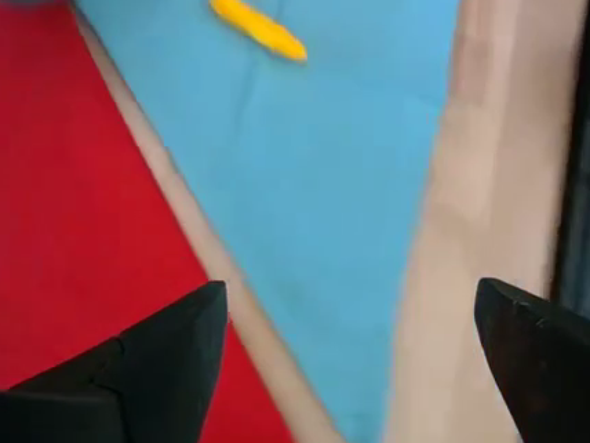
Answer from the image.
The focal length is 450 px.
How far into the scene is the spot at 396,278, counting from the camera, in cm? About 25.8 cm from the camera.
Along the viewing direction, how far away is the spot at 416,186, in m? Looks like 0.269 m.
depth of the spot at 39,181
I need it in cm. About 23.5 cm from the camera.
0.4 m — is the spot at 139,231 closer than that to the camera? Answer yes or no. yes
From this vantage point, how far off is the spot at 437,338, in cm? Depth: 26.0 cm.
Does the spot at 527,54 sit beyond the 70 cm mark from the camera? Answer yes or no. no
